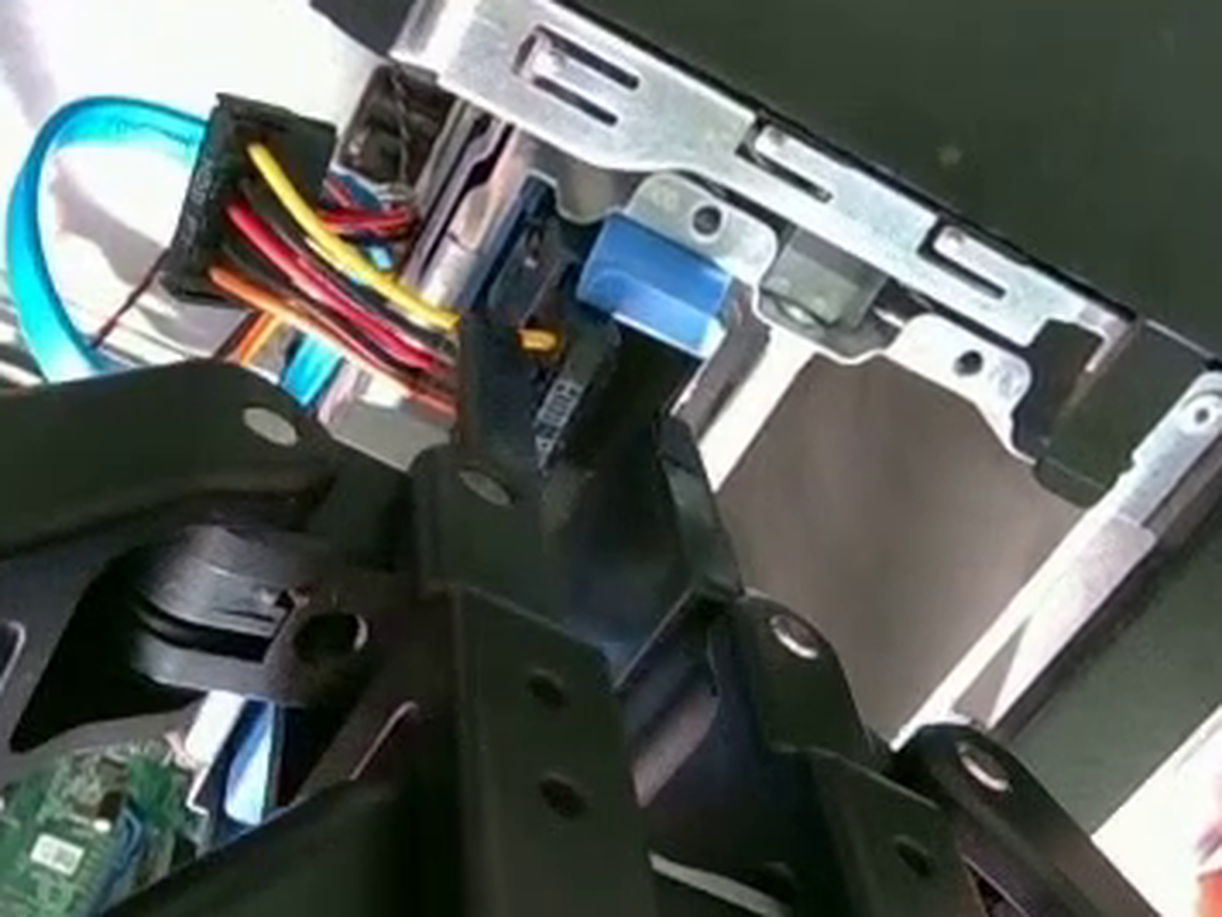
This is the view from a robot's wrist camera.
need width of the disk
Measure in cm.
Roughly 1 cm
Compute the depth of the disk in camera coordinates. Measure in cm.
Roughly 15 cm
